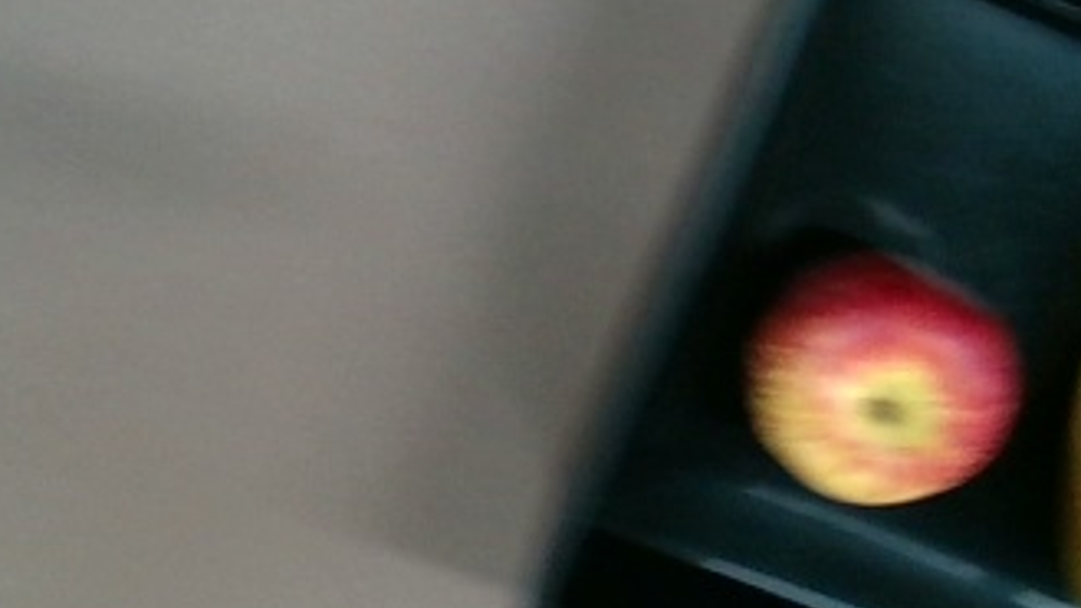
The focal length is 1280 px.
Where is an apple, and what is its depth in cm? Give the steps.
Location: (882, 376)
Opposite edges: (756, 325), (1000, 447)
Apparent size = √((1000 − 756)² + (447 − 325)²) = 273 px
Actual size ≈ 7.7 cm
Depth = focal length × actual size / apparent size = 1280 × 7.7 / 273 = 36.1 cm
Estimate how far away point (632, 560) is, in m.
0.444
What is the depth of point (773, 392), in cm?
37.1
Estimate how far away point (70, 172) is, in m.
0.425
